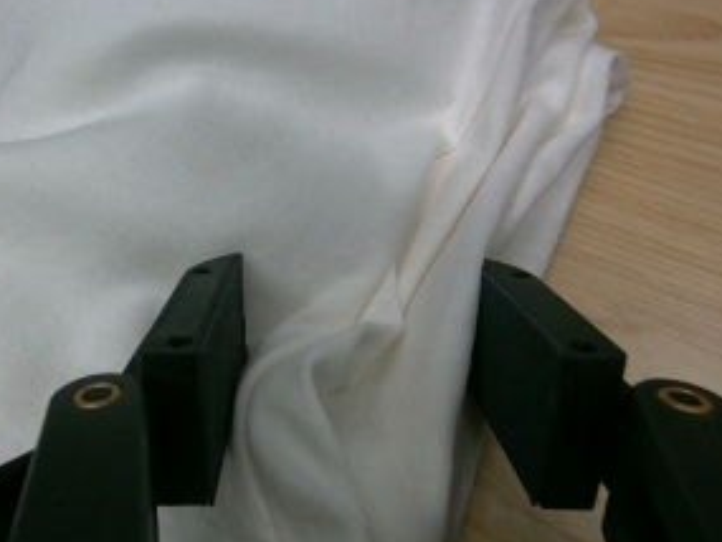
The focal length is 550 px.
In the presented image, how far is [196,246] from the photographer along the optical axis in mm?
99

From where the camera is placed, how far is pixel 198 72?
11.2cm

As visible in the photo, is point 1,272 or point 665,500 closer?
point 665,500

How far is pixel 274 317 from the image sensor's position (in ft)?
0.32

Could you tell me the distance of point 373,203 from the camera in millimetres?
104

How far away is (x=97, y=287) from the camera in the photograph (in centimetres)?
9.6

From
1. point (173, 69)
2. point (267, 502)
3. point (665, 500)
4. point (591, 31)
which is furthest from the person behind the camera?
point (591, 31)

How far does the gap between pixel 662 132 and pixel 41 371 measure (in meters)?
0.15

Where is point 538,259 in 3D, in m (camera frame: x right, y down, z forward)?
(0.032, -0.002, 0.106)

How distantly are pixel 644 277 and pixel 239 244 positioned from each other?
0.281 ft

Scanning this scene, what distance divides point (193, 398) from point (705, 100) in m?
0.14

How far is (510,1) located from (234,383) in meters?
0.10

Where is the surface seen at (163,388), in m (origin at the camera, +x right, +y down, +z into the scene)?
(-0.025, 0.015, 0.067)

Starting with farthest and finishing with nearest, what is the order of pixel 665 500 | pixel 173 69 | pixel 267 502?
pixel 173 69
pixel 267 502
pixel 665 500

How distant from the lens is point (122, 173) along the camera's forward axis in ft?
0.33

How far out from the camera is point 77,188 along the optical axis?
3.80 inches

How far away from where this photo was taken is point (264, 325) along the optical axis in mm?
97

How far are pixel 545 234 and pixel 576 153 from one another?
2.2 centimetres

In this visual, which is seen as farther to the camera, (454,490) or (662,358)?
(662,358)

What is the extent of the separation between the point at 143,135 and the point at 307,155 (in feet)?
0.11

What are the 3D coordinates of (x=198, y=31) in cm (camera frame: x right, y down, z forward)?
(-3.4, -5.1, 11.3)

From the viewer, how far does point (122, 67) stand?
0.11 metres

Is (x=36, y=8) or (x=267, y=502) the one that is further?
(x=36, y=8)
